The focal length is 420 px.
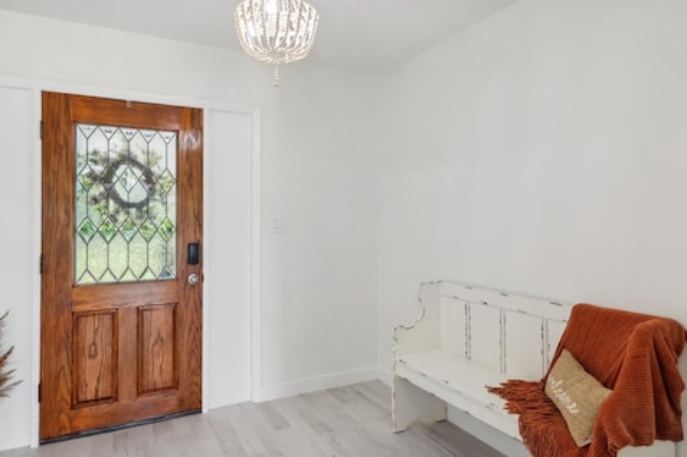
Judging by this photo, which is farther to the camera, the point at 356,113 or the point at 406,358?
the point at 356,113

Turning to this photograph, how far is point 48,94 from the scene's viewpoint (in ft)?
7.87

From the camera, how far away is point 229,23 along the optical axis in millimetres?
2577

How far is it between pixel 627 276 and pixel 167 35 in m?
2.92

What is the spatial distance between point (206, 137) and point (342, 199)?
1187 mm

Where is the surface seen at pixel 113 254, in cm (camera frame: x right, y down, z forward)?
(-148, 17, 260)

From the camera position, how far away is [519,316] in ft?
8.00

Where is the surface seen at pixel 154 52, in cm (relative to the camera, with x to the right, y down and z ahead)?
(-127, -118, 272)

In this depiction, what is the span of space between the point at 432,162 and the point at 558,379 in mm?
1614

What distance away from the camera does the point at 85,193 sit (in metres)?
2.51

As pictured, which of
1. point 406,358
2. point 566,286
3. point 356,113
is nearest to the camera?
point 566,286

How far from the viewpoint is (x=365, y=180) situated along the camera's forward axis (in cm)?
360

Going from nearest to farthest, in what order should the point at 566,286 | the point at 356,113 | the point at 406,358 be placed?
the point at 566,286, the point at 406,358, the point at 356,113

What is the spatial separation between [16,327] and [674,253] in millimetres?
3330

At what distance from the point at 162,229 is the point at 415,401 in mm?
2010

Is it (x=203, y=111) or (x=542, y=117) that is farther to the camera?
(x=203, y=111)

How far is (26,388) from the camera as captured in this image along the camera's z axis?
236 cm

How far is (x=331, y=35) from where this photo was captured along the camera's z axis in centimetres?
280

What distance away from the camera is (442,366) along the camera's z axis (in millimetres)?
2580

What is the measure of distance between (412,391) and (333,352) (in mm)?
833

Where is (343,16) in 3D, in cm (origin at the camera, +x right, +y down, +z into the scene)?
(-1, -127, 254)

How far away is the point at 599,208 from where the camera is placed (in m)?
2.11
